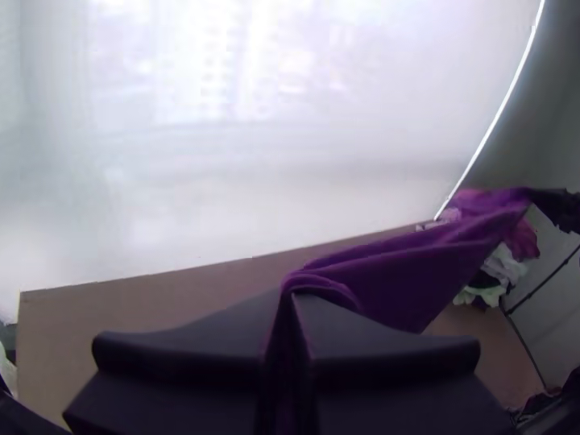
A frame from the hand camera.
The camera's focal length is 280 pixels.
Pixel <308, 66> or pixel <246, 192>, which one's closer? -> Pixel <308, 66>, it seems.
Which of pixel <126, 17> and pixel <251, 75> is the camera farther from? -> Pixel <251, 75>.
how far pixel <246, 192> from pixel <164, 399>
A rough figure will do. -> About 28 in.
depth of pixel <478, 180>
A rough figure will do. -> It's 39 in away.
Ranking pixel <164, 399> and pixel <302, 53> by distance from the camera, which comes out farther? -> The farther one is pixel <302, 53>.
How far is pixel <126, 17> away from pixel <308, 66>? A rough figure will do. -> Just about 15 in.
Pixel <251, 75> is how far from pixel <302, 53>? A rough figure will do. -> ~5 in
